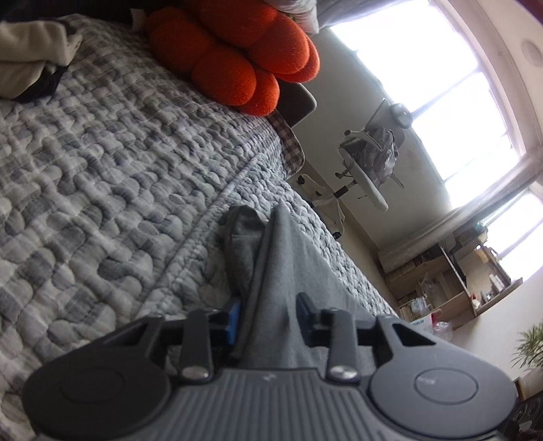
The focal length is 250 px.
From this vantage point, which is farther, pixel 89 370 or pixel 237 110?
pixel 237 110

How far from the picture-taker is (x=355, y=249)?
7.038ft

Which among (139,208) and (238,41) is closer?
(139,208)

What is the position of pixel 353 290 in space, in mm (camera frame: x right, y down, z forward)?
(127, 76, 361)

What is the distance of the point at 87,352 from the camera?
0.194 feet

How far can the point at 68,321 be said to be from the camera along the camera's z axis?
0.302 ft

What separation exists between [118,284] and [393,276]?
2.654m

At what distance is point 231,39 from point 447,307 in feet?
7.518

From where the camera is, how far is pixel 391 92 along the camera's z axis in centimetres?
181.0

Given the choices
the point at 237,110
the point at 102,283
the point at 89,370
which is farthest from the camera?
the point at 237,110

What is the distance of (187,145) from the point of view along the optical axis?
26.6 cm

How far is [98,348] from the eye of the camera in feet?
0.203

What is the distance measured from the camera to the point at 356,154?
166.3 cm

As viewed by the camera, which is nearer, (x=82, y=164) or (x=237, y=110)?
(x=82, y=164)

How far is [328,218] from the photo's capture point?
1929 mm

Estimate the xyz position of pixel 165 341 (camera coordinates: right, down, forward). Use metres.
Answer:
(-0.038, 0.038, 0.083)

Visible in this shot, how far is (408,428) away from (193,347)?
6.4cm

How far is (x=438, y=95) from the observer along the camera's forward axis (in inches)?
66.64

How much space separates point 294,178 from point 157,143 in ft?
5.771

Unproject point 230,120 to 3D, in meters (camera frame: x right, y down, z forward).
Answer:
(-0.067, -0.209, 0.411)

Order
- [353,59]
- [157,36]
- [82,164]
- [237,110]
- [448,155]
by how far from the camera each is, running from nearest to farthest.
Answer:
[82,164] < [157,36] < [237,110] < [353,59] < [448,155]

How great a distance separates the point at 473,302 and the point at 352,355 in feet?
7.929

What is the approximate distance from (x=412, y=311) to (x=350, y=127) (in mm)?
1723
